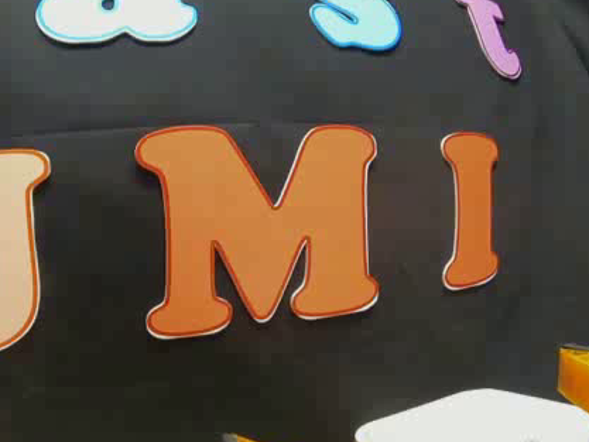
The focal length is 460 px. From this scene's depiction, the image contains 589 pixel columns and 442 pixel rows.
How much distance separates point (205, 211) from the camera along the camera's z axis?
549 millimetres

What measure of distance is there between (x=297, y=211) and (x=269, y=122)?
138 millimetres

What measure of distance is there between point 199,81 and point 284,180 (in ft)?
0.602

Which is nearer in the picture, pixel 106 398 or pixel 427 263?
pixel 106 398

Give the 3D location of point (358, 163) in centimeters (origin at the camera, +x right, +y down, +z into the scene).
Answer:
(9.7, -9.3, 65.6)

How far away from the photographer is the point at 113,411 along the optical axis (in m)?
0.494

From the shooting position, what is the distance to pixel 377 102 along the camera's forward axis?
69.2cm

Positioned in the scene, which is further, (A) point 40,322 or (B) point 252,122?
(B) point 252,122

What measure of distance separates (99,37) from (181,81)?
128 mm

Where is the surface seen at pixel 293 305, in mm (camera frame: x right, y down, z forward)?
(2, 126, 599)

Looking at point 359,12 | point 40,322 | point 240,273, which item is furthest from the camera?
point 359,12

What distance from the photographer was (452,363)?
732 millimetres

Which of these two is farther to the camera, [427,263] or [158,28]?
[427,263]

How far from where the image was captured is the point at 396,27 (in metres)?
0.727

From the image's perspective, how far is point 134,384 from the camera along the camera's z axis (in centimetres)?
50.7

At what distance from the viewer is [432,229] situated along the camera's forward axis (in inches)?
27.87

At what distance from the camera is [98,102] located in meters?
0.505

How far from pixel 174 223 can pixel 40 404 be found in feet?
1.028

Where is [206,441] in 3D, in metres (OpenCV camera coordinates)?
(-0.095, 0.342, 0.551)

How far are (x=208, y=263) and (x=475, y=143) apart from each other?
0.519 meters

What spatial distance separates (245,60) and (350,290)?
387mm

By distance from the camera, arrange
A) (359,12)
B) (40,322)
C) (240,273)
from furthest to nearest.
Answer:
(359,12), (240,273), (40,322)

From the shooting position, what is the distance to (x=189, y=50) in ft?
1.851
